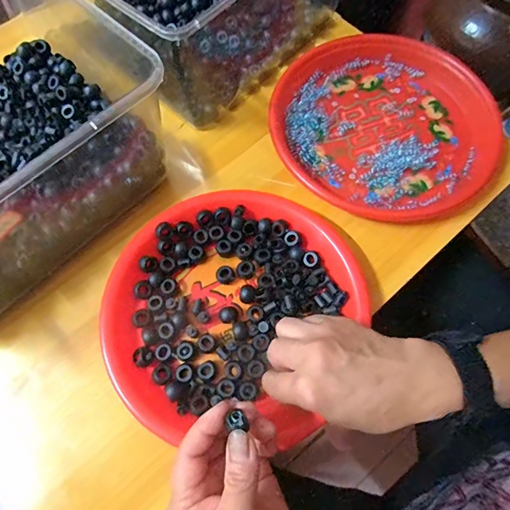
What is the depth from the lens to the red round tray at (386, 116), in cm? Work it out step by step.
Edges: (269, 128), (502, 128)
Actual size parallel to the image plane ≈ 25.4 cm
Apparent size = 502 − 269 = 233 px
Focal length ≈ 380 px
Distance from the camera = focal length × actual size ÷ apparent size = 380 × 25.4 ÷ 233 = 41.4 cm
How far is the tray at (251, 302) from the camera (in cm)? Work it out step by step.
Edges: (99, 319), (370, 319)
Actual size parallel to the image plane ≈ 24.6 cm
Apparent size = 370 − 99 = 271 px
Distance from the camera = focal length × actual size ÷ apparent size = 380 × 24.6 ÷ 271 = 34.5 cm
